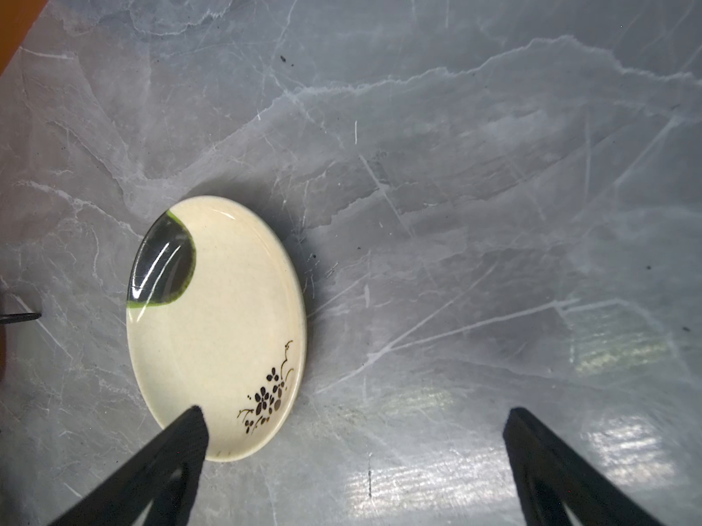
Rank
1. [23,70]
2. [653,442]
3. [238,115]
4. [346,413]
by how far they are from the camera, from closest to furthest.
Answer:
[653,442] → [346,413] → [238,115] → [23,70]

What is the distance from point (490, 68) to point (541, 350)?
4.74 inches

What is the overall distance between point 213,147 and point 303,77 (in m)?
0.080

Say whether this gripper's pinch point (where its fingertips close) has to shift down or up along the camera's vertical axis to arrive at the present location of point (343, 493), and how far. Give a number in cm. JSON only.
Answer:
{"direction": "down", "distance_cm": 7.3}

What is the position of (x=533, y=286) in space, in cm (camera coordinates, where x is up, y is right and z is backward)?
(-1.0, 8.0, -12.6)

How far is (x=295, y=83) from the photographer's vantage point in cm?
17.7

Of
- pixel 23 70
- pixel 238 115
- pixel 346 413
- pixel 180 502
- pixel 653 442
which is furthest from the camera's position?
pixel 23 70

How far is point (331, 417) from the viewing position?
6.74 inches

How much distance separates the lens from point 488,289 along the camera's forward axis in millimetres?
134

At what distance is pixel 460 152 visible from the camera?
138mm

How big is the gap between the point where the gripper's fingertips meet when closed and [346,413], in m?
0.077

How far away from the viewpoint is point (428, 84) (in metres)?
0.143

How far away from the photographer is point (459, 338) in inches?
5.51

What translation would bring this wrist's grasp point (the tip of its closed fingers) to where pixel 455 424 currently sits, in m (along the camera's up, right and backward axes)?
(-0.025, 0.048, -0.046)

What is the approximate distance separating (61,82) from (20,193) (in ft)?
0.415

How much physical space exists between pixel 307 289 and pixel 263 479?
0.119 metres

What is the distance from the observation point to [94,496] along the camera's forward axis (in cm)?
6.5

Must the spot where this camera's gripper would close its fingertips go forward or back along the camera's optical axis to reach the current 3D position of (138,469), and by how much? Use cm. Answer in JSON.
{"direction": "back", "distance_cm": 2.5}

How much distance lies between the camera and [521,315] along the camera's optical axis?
12.9 cm

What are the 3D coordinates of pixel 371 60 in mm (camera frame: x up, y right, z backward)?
(102, 12, -155)

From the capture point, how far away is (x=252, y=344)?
191mm

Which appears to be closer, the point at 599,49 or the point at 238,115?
the point at 599,49

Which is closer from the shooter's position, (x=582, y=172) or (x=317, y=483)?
(x=582, y=172)

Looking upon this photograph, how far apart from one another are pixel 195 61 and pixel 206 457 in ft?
0.818

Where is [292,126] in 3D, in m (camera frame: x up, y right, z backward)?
(0.078, -0.035, -0.178)

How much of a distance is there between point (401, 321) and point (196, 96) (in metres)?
0.205
